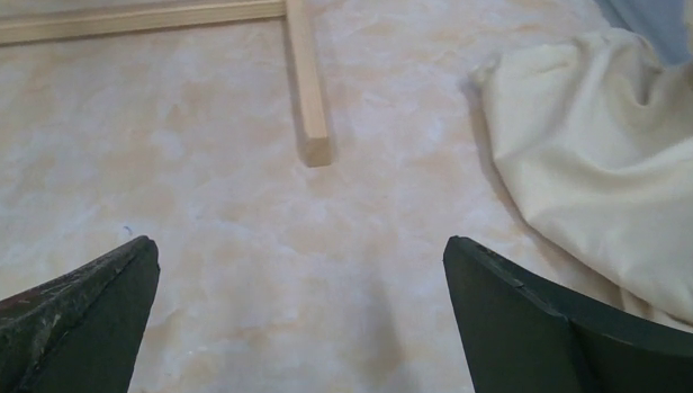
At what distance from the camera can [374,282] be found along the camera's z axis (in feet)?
0.748

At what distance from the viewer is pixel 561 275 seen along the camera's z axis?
0.765 ft

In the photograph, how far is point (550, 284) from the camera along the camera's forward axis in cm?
10.7

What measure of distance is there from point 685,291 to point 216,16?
0.970 ft

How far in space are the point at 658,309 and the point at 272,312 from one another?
154 millimetres

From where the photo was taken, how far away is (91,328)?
101 mm

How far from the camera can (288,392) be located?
19.9 cm

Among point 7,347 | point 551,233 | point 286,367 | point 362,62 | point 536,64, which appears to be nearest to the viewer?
point 7,347

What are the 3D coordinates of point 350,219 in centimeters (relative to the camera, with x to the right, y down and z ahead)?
(0.2, 1.1, 24.7)

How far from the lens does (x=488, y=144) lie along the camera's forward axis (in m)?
0.277

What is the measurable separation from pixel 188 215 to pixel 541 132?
184 mm

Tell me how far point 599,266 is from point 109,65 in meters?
0.299

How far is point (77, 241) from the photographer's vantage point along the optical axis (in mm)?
233

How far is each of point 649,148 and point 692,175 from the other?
0.041 meters

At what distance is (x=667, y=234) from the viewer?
0.205m

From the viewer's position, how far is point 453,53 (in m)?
0.320

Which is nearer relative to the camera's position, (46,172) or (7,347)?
(7,347)

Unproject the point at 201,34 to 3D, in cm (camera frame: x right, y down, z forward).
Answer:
(-9.9, -11.1, 32.4)

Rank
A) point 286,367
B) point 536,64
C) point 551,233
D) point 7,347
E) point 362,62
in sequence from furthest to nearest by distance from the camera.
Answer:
point 362,62
point 536,64
point 551,233
point 286,367
point 7,347

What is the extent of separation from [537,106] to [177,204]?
0.197m

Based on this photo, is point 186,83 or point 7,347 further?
point 186,83

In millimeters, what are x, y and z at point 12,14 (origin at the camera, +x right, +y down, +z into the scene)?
(-225, -123, 308)

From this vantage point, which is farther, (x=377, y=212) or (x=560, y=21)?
(x=560, y=21)
